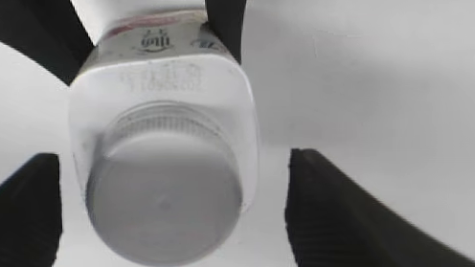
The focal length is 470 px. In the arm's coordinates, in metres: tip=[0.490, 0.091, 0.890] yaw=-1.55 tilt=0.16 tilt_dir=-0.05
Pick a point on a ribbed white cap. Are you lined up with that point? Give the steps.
Ribbed white cap: at (162, 207)
Where the gripper would land: (176, 187)
Error right in the picture ≈ -0.003 m
Error up in the picture ≈ -0.001 m
Picture right, in the arm's axes = (cos(yaw), sin(yaw)) = (cos(-1.55), sin(-1.55)) = (0.021, -1.000)
Picture up, in the arm's axes = (-sin(yaw), cos(yaw)) = (1.000, 0.021)
Move = error right × picture right + error up × picture up = -0.003 × (0.021, -1.000) + (-0.001) × (1.000, 0.021) = (-0.001, 0.003) m
Goal = tip + move = (0.490, 0.091) + (-0.001, 0.003) = (0.489, 0.094) m
Length of the move = √((-0.001)² + 0.003²) = 0.003 m
Lined up (within 0.02 m)? 0.003 < 0.02, so yes
